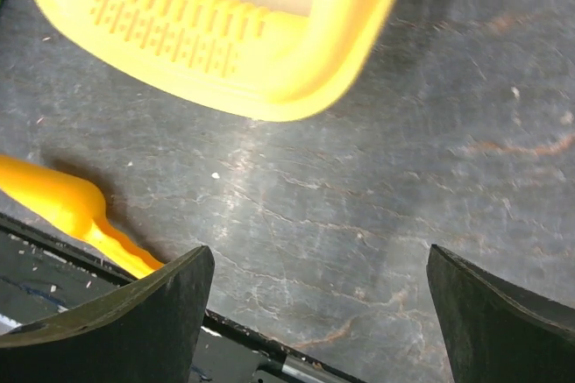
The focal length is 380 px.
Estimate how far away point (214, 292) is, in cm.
42.1
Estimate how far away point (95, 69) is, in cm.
38.5
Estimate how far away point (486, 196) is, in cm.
34.2
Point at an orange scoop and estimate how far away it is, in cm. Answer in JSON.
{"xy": [55, 194], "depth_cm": 36.9}
